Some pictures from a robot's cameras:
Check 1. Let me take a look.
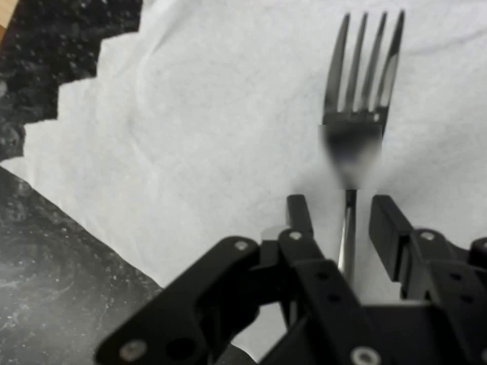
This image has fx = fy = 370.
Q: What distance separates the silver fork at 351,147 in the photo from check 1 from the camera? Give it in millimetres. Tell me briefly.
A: Depth: 154 millimeters.
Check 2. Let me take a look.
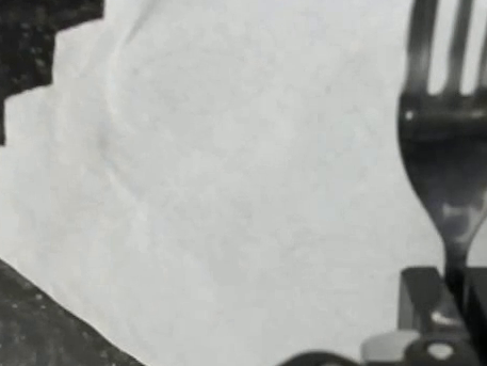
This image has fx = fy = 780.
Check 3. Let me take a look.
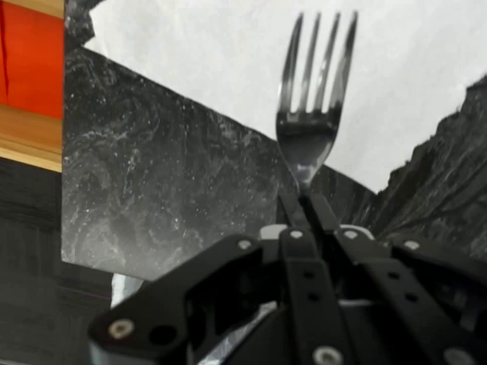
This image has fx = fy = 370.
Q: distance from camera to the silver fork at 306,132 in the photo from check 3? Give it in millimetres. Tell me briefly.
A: The depth is 174 millimeters.
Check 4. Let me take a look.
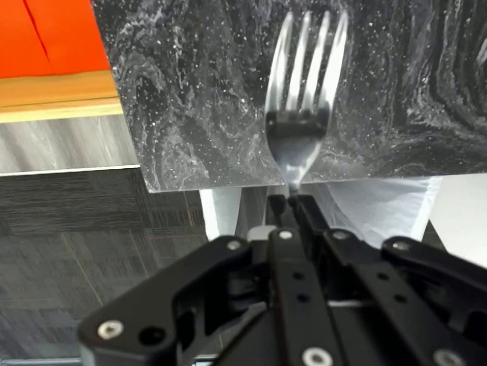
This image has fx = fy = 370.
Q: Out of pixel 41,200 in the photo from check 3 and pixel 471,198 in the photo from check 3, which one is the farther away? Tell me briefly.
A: Probably pixel 41,200 in the photo from check 3.
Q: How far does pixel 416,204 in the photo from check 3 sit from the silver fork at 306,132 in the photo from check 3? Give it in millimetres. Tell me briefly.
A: Estimated: 189 millimeters.
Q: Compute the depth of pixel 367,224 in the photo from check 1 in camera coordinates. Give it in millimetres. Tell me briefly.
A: Approximately 169 millimeters.
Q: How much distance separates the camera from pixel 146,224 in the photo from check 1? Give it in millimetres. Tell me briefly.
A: Roughly 183 millimeters.
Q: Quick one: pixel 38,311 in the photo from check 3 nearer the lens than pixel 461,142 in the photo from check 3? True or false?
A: False.
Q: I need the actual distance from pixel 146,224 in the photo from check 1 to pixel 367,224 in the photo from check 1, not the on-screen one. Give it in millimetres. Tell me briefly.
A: 104 millimeters
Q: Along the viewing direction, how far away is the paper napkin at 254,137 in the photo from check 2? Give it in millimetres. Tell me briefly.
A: I'd estimate 227 millimeters.
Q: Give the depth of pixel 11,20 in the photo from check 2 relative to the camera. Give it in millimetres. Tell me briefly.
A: Close to 229 millimeters.
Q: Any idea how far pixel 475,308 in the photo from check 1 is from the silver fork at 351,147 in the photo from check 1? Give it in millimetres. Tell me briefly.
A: Looks like 85 millimeters.
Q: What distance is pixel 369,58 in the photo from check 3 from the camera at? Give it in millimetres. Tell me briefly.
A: Somewhere near 246 millimeters.
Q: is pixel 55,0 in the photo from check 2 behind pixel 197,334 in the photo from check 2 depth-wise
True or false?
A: False.
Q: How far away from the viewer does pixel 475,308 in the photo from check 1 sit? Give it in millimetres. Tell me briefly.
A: Around 81 millimeters.
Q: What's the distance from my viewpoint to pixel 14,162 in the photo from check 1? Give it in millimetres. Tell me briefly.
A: About 174 millimeters.
